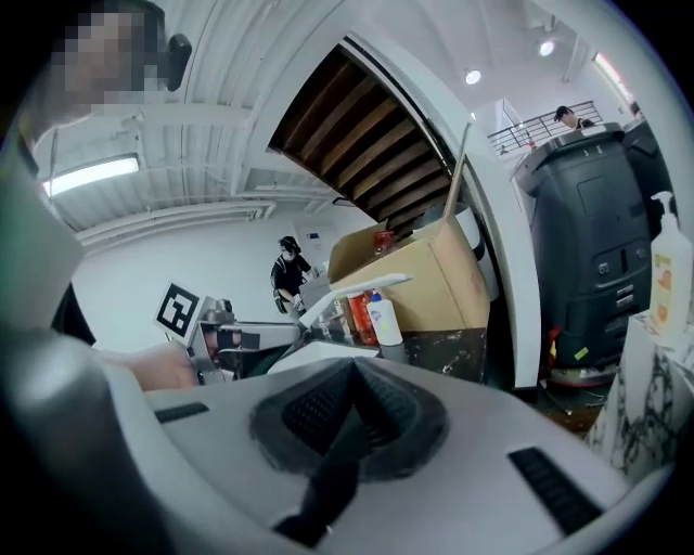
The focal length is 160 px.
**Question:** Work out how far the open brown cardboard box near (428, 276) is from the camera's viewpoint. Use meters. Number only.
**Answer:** 0.409

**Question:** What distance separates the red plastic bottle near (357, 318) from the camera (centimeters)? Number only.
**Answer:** 55.4

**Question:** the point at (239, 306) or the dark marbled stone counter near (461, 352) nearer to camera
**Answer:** dark marbled stone counter near (461, 352)

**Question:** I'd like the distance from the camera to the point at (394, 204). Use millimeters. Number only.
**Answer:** 2333

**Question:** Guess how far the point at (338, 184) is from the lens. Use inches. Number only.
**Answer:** 79.1

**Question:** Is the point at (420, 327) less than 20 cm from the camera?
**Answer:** No.

